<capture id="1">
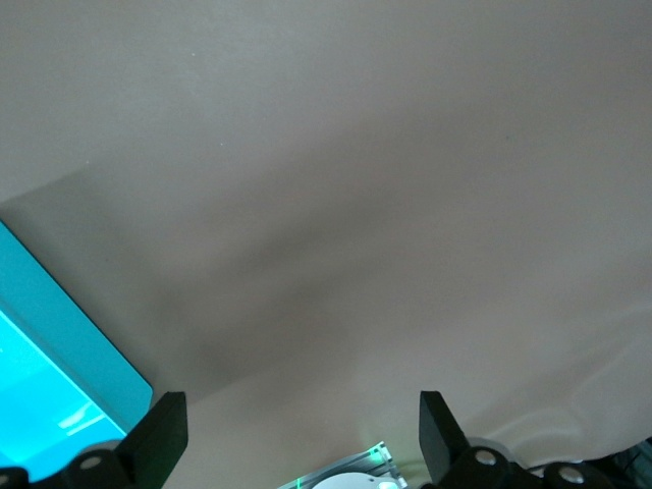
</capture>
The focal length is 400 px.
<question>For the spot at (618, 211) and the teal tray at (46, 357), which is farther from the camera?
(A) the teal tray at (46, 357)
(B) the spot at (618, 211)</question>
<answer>(B) the spot at (618, 211)</answer>
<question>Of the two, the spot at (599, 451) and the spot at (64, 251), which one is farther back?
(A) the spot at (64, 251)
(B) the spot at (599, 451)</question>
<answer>(B) the spot at (599, 451)</answer>
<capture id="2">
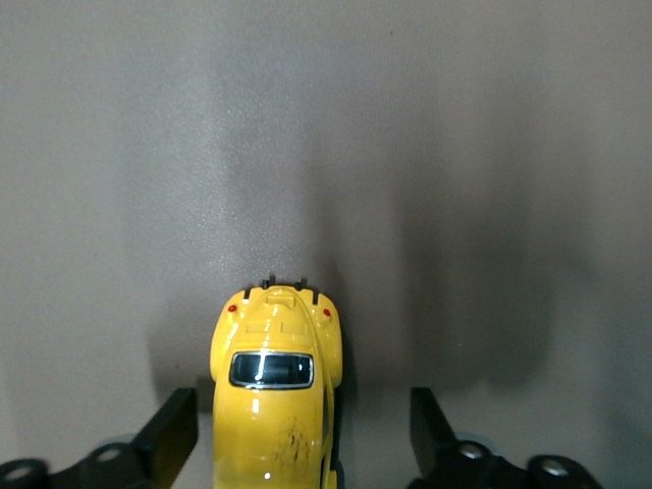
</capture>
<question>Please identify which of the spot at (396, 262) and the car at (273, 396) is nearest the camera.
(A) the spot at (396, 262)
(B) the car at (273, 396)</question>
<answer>(B) the car at (273, 396)</answer>
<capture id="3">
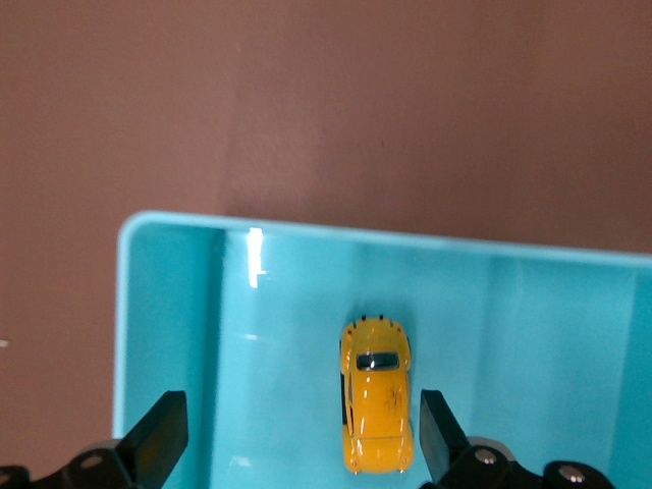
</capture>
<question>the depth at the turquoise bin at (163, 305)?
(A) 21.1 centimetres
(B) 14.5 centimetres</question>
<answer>(A) 21.1 centimetres</answer>
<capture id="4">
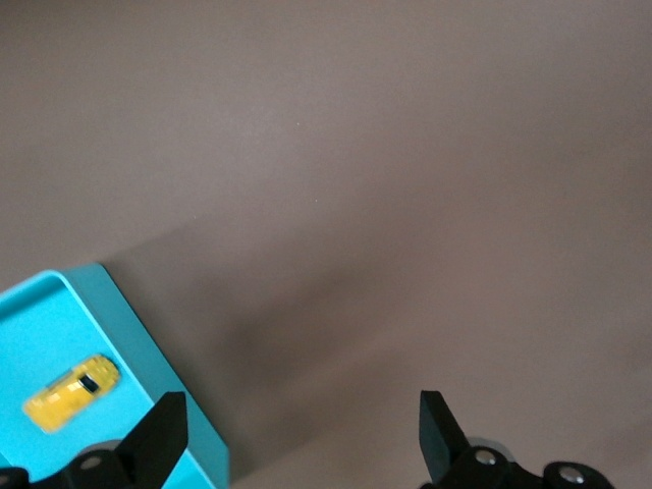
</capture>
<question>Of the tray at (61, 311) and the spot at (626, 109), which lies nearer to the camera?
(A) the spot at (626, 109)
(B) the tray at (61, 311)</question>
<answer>(B) the tray at (61, 311)</answer>
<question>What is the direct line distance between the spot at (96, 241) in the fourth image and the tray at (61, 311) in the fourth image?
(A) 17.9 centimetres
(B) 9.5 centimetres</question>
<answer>(B) 9.5 centimetres</answer>
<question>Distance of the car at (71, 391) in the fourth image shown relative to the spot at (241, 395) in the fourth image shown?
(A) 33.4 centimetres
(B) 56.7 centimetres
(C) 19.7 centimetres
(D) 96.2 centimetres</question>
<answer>(C) 19.7 centimetres</answer>
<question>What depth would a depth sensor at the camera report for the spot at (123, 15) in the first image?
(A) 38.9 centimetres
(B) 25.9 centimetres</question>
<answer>(A) 38.9 centimetres</answer>
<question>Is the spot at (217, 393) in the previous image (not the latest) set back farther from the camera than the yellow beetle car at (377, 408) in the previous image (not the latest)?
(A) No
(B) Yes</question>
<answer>(B) Yes</answer>
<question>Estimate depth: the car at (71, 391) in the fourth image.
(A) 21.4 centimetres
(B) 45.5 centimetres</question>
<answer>(B) 45.5 centimetres</answer>
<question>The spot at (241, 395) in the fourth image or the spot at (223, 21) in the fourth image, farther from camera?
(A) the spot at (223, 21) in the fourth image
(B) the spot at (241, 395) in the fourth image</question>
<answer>(B) the spot at (241, 395) in the fourth image</answer>
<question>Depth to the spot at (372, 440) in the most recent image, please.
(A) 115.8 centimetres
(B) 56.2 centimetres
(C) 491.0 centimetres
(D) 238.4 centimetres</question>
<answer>(B) 56.2 centimetres</answer>
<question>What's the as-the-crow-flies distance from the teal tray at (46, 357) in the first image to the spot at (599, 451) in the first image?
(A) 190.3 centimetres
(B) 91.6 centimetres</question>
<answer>(B) 91.6 centimetres</answer>
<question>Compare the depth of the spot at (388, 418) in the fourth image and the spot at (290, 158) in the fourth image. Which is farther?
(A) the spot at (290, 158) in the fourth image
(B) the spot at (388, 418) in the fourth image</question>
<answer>(B) the spot at (388, 418) in the fourth image</answer>
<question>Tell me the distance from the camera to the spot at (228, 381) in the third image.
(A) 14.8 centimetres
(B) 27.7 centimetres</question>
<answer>(B) 27.7 centimetres</answer>
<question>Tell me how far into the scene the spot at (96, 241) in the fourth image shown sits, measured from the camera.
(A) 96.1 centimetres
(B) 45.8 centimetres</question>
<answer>(B) 45.8 centimetres</answer>
